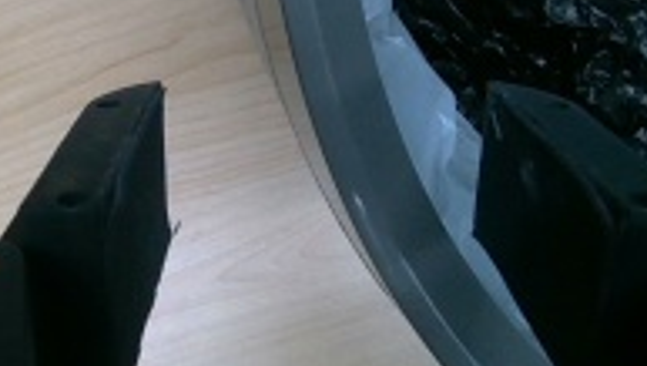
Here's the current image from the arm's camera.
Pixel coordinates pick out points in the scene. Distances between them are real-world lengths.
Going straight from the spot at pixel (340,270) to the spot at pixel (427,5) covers 20.1 cm.
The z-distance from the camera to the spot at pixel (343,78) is 10.3 cm.
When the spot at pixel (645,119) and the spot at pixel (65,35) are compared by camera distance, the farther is the spot at pixel (65,35).
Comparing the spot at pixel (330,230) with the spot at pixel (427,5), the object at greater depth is the spot at pixel (330,230).
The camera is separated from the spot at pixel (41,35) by 36.1 cm.
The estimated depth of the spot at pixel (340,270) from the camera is 40.5 cm.
